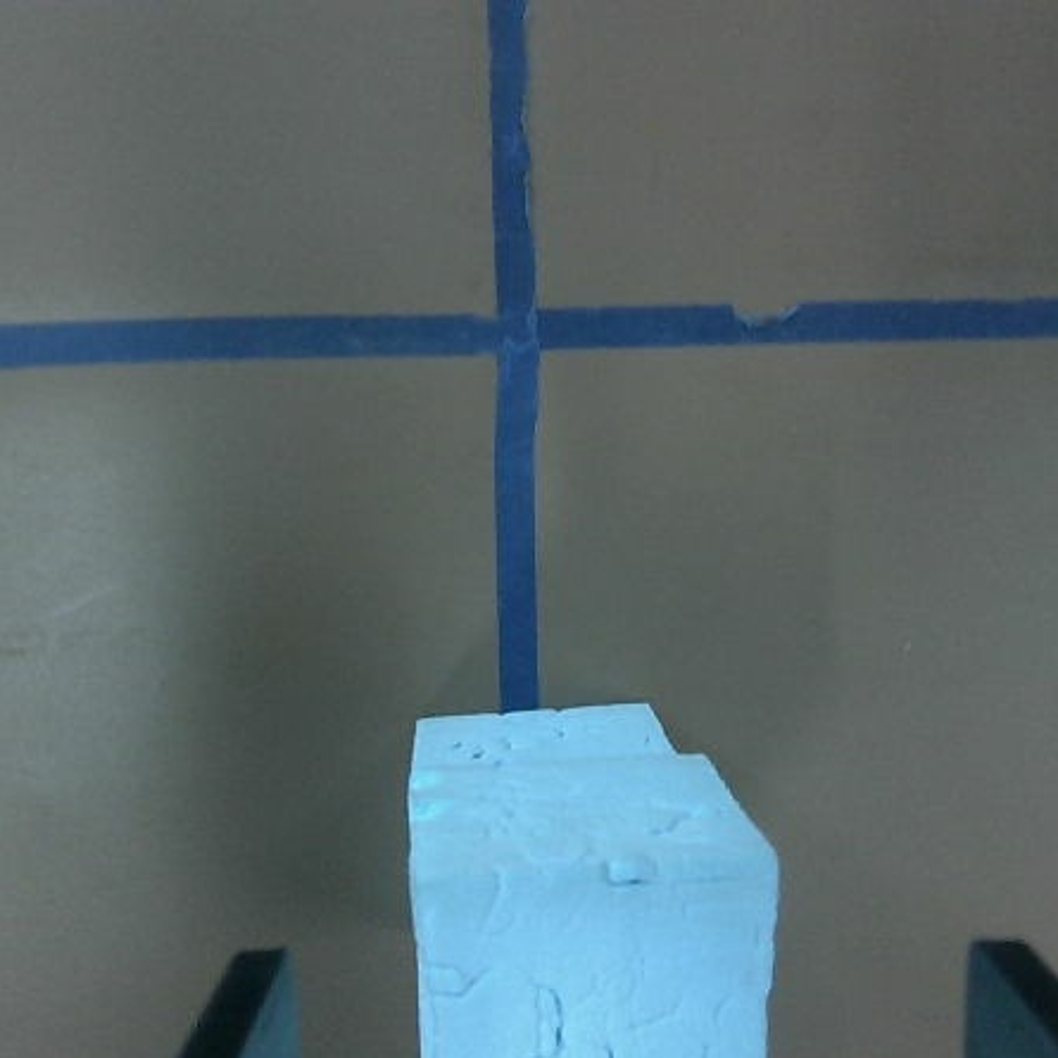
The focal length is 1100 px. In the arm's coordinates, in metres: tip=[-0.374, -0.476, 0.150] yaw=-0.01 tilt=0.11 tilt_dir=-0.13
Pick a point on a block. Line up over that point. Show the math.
Block: pixel (590, 873)
Spot straight below the gripper: (566, 825)
Gap right in the image: about 0.003 m
Gap up in the image: about -0.006 m
Image right, in the arm's axes = (cos(yaw), sin(yaw)) = (cos(-0.01), sin(-0.01)) = (1.000, -0.010)
Image up, in the arm's axes = (-sin(yaw), cos(yaw)) = (0.010, 1.000)
Move = gap right * image right + gap up * image up = 0.003 * (1.000, -0.010) + (-0.006) * (0.010, 1.000) = (0.003, -0.006) m
Target = tip + move = (-0.374, -0.476) + (0.003, -0.006) = (-0.371, -0.482) m
Distance to move = sqrt(0.003^2 + (-0.006)^2) = 0.007 m
Lined up before moving (within 0.02 m)? 0.007 < 0.02, so yes
